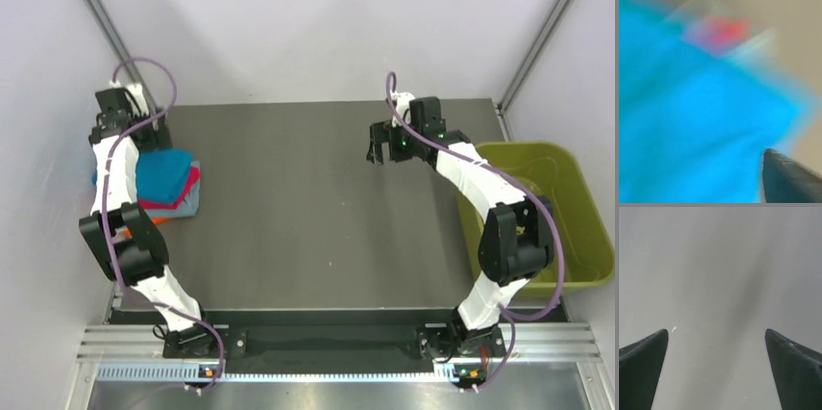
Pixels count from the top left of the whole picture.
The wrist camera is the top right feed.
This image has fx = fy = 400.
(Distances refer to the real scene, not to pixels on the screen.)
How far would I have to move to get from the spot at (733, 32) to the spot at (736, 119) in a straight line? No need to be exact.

12 cm

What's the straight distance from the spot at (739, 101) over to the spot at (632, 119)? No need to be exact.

6 cm

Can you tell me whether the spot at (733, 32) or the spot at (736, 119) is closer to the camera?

the spot at (736, 119)

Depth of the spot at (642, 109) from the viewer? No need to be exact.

23 cm

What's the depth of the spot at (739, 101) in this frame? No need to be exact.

24 cm

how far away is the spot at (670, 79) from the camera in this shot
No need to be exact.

23 cm

